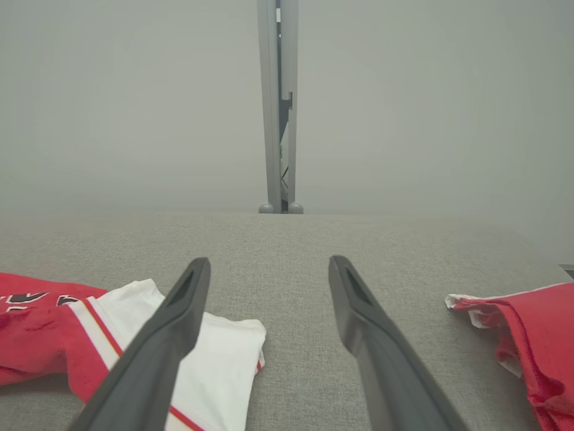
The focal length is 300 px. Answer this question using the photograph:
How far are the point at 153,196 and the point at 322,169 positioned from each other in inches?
17.55

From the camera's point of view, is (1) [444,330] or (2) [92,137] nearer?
(1) [444,330]

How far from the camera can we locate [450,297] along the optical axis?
11.47 inches

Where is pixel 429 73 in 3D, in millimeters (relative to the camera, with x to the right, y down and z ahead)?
(280, -279, 620)

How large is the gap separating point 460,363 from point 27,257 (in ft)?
1.652

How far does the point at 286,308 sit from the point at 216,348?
0.301 ft

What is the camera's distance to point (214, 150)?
0.710 meters

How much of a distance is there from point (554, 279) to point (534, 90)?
46.0cm

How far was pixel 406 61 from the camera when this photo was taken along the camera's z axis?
24.06 inches

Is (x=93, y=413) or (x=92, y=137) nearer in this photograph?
(x=93, y=413)

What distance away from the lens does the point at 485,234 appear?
431 millimetres

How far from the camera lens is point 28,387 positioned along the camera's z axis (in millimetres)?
206

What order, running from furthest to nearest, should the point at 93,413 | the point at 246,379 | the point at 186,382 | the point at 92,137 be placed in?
the point at 92,137, the point at 246,379, the point at 186,382, the point at 93,413

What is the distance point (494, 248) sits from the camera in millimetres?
398

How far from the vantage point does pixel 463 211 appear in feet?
2.491

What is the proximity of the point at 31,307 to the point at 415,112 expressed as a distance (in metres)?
0.708

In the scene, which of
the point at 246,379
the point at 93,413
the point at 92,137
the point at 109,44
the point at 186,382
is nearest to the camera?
the point at 93,413

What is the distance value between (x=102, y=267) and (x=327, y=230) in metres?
0.295

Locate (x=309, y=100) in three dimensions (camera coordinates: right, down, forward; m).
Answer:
(0.046, -0.244, 0.657)

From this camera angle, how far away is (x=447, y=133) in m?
0.673

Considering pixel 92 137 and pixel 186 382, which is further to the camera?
pixel 92 137

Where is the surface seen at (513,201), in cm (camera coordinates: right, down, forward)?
(54.7, -3.3, 74.3)

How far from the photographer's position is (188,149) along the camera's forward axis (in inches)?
27.89
